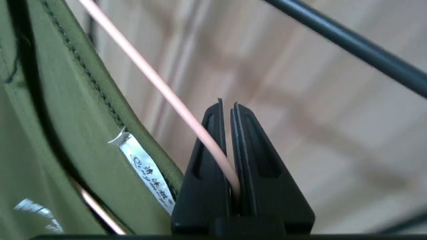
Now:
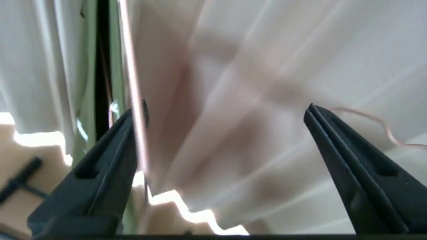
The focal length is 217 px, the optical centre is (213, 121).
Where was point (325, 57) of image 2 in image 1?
[350, 102]
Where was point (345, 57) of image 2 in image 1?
[364, 102]
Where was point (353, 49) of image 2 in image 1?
[369, 97]
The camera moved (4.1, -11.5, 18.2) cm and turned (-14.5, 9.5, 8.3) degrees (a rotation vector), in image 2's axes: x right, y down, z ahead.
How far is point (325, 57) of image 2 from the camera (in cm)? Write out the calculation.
Match in image 1: (350, 102)
Lens distortion: small
Without the rotation = (350, 102) rotated by (14.5, -9.5, -8.3) degrees = (303, 31)
Shift in y = 31 - 57 = -26 px
Pixels from centre = 31 - 121 = -90 px
Depth = (focal length * move down - pixels from centre * move ahead) / shift = (217 * (-11.5) - (-90) * 18.2) / (-26) = (-2495.5 - (-1638)) / (-26) = -857.5 / (-26) = 33.0 cm
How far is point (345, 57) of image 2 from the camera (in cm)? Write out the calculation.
Match in image 1: (364, 102)
Lens distortion: small
Without the rotation = (364, 102) rotated by (14.5, -9.5, -8.3) degrees = (315, 30)
Shift in x = 315 - 345 = -30 px
Pixels from centre = 315 - 213 = 102 px
Depth = (focal length * move right - pixels from centre * move ahead) / shift = (217 * 4.1 - 102 * 18.2) / (-30) = (889.7 - 1856.4) / (-30) = -966.7 / (-30) = 32.2 cm
